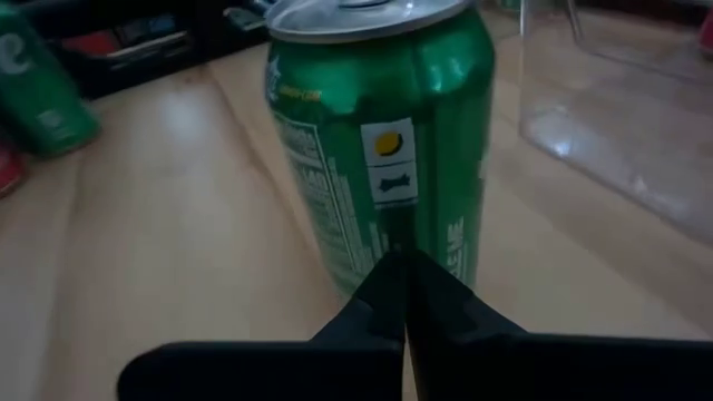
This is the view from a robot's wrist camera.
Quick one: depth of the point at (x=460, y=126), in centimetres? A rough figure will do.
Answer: 9 centimetres
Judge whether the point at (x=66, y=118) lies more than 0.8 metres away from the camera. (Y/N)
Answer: N
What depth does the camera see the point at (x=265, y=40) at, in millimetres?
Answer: 471 millimetres
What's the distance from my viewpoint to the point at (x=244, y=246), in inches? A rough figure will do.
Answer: 8 inches
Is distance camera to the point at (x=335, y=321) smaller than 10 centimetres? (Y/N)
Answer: Y
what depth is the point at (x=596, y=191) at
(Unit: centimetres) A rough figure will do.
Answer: 20 centimetres
